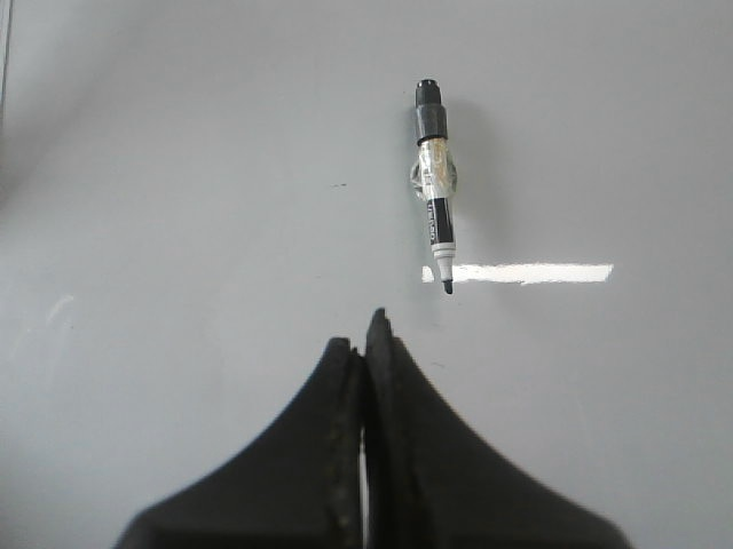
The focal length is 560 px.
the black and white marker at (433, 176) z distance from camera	34.5 cm
